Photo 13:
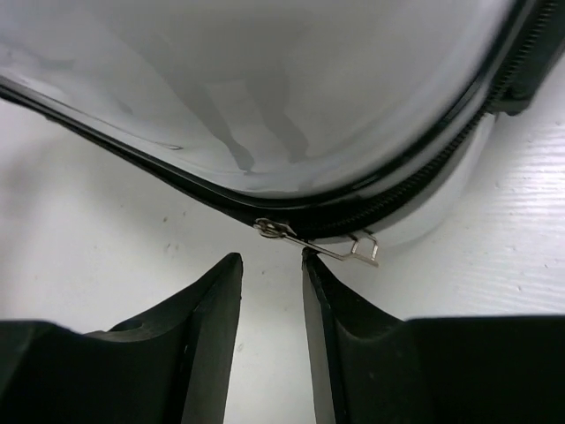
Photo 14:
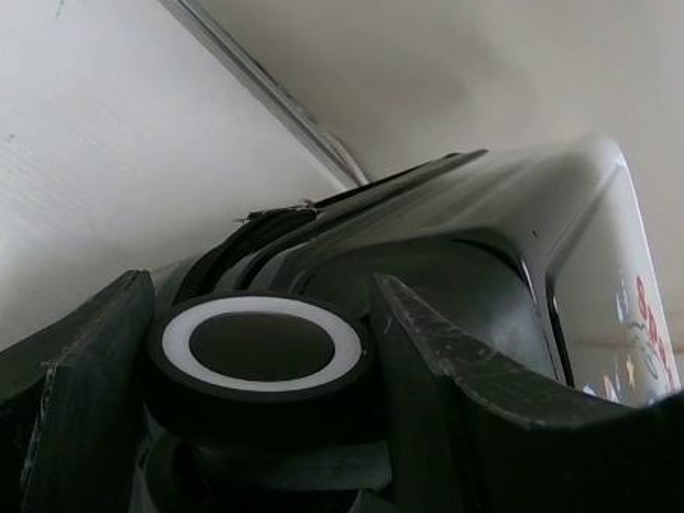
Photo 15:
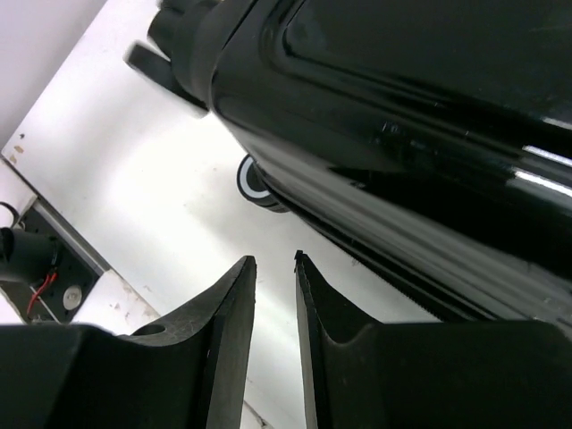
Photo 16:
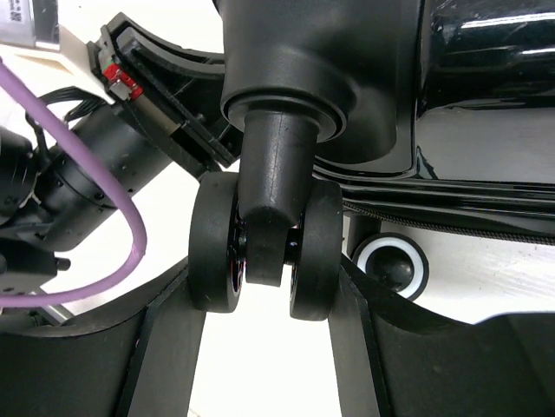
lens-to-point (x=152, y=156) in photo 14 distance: 0.37 m
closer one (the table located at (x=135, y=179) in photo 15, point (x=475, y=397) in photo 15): point (x=475, y=397) in photo 15
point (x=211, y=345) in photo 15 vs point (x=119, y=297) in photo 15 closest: point (x=211, y=345) in photo 15
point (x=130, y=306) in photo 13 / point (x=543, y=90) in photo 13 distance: 0.37 m
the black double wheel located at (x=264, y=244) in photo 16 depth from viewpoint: 0.11 m
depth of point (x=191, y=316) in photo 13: 0.08 m
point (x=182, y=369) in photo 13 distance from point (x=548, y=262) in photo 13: 0.21 m
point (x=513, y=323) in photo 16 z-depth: 0.03 m
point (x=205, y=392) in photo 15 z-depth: 0.07 m
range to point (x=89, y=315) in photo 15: 0.41 m
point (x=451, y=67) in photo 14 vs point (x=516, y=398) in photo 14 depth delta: 0.41 m
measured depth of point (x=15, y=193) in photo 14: 0.29 m
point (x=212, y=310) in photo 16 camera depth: 0.12 m
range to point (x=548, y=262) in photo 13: 0.19 m
